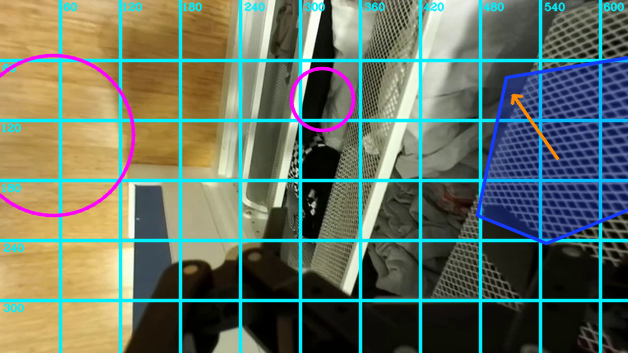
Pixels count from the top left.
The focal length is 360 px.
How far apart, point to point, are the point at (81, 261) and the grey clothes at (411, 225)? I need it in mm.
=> 860
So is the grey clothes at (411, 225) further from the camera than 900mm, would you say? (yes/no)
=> no
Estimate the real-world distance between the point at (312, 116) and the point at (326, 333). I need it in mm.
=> 437
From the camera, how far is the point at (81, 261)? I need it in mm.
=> 898
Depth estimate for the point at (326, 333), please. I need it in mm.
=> 80
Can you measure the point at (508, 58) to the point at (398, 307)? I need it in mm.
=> 281
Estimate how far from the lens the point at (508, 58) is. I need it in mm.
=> 299
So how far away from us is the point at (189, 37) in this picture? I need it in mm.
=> 772
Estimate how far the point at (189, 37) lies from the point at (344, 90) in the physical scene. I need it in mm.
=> 477
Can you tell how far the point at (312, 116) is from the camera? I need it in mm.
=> 500
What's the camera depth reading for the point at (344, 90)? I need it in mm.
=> 460
